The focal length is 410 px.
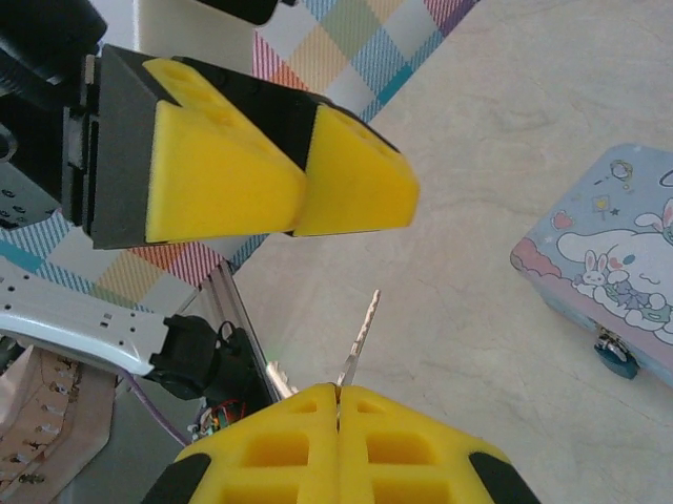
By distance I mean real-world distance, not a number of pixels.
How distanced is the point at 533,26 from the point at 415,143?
22.9 cm

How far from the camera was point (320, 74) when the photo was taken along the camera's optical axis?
2.443 ft

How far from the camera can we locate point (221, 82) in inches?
6.18

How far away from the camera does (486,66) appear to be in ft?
1.994

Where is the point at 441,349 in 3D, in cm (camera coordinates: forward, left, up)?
(41.5, -11.0, -9.7)

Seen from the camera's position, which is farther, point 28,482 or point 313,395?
point 28,482

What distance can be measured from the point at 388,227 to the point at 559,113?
42.7 cm

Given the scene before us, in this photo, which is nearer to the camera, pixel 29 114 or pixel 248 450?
pixel 248 450

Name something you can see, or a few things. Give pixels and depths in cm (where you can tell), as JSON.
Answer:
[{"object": "silver key", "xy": [364, 326]}, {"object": "pale blue cartoon tin", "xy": [620, 264], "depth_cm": 27.5}, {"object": "tiny dark padlock", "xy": [614, 352], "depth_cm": 28.5}]

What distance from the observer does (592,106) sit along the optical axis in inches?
17.61

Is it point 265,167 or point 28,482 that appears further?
point 28,482

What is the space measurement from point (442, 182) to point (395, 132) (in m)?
0.171

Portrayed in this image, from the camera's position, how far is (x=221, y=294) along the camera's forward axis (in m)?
0.765

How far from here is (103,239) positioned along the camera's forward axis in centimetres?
12.3

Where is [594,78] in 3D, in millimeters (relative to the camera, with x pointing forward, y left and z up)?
(466, -300, 200)

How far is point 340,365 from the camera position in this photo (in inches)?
19.30

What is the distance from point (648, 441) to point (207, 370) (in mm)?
424

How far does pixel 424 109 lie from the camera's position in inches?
25.70
